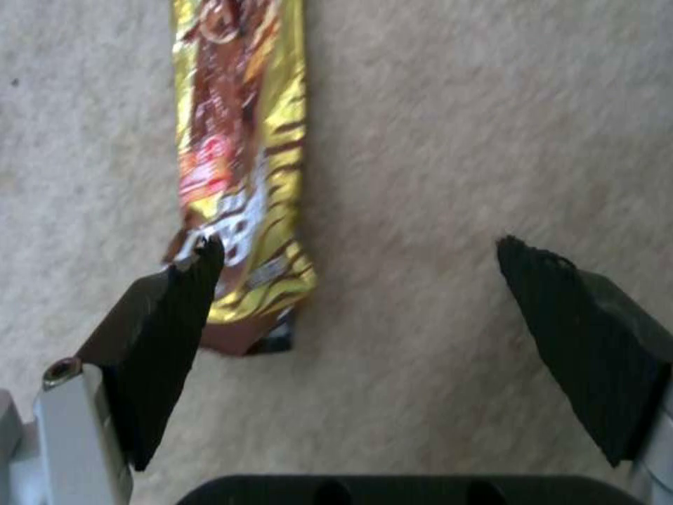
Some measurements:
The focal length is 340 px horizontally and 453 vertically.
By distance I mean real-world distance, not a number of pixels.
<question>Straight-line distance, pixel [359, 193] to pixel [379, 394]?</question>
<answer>Roughly 6.3 centimetres in a straight line.</answer>
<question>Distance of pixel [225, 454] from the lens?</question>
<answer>15.5 centimetres.</answer>
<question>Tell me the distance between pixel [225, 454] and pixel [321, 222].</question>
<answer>It's about 9.1 centimetres.</answer>
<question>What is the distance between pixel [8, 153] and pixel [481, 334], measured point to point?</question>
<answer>approx 28.7 centimetres</answer>
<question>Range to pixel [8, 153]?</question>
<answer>21.8 centimetres, roughly.</answer>
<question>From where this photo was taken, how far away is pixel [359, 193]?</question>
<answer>It's 14.7 centimetres away.</answer>
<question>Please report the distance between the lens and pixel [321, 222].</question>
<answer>I'd say 15.1 centimetres.</answer>
